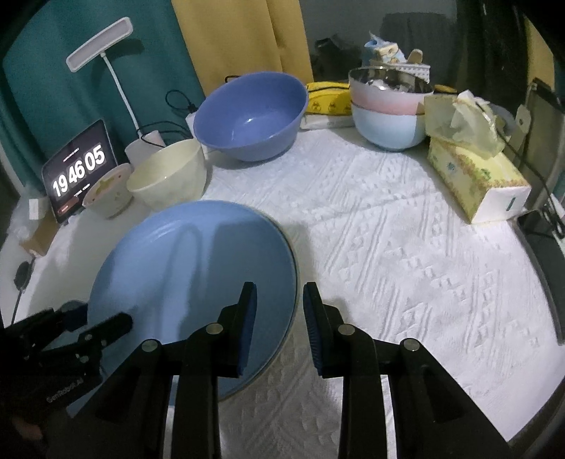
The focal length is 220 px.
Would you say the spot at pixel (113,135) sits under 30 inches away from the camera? Yes
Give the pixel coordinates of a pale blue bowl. (388,130)
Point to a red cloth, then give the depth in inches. Red cloth not found
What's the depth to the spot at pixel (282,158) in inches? 12.0
